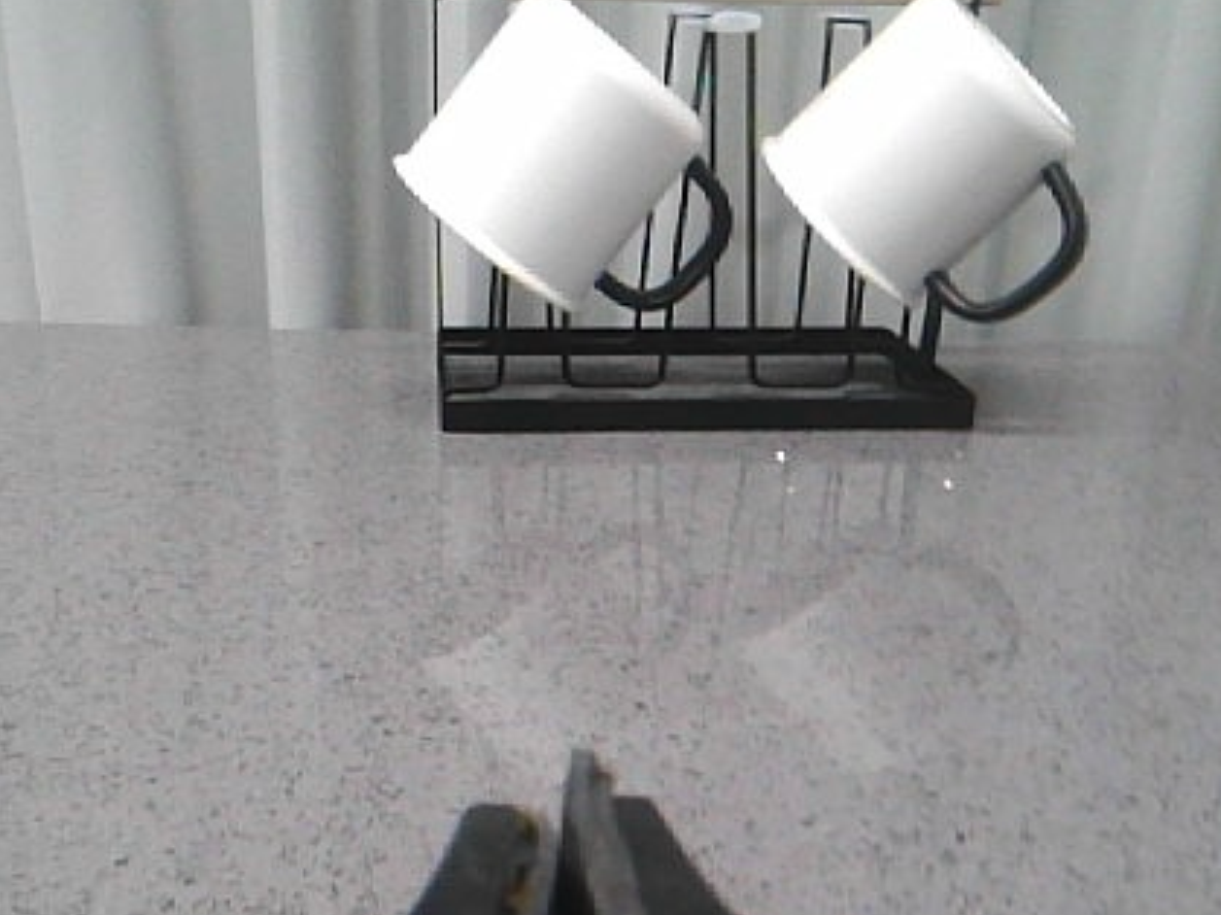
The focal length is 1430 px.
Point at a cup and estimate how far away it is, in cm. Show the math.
Location: (558, 141)
Opposite edges: (503, 269), (658, 83)
Span in pixels = sqrt((658 - 503)^2 + (269 - 83)^2) = 242 px
Actual span: about 8.5 cm
Depth = focal length * actual span / span in pixels = 1430 * 8.5 / 242 = 50.2 cm
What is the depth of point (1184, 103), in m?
0.727
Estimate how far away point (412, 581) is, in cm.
44.4
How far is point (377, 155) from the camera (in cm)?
74.1
